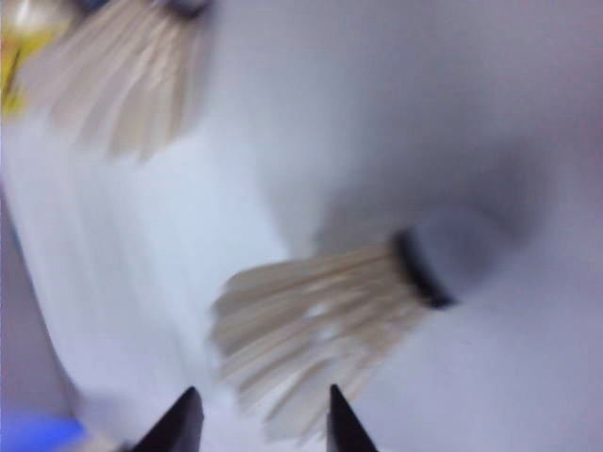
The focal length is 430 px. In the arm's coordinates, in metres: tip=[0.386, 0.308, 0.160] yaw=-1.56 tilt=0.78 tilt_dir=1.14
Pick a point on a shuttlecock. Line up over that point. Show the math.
Shuttlecock: pixel (109, 82)
Spot straight below the gripper: (420, 299)
Error right in the picture ≈ -0.118 m
Error up in the picture ≈ 0.071 m
Picture right, in the arm's axes = (cos(yaw), sin(yaw)) = (cos(-1.56), sin(-1.56)) = (0.011, -1.000)
Picture up, in the arm's axes = (-sin(yaw), cos(yaw)) = (1.000, 0.011)
Move = error right × picture right + error up × picture up = -0.118 × (0.011, -1.000) + 0.071 × (1.000, 0.011) = (0.070, 0.119) m
New position = tip + move = (0.386, 0.308) + (0.070, 0.119) = (0.456, 0.427) m
Length of the move = √(0.070² + 0.119²) = 0.138 m
Lined up already (within 0.02 m)? 0.138 ≥ 0.02, so no
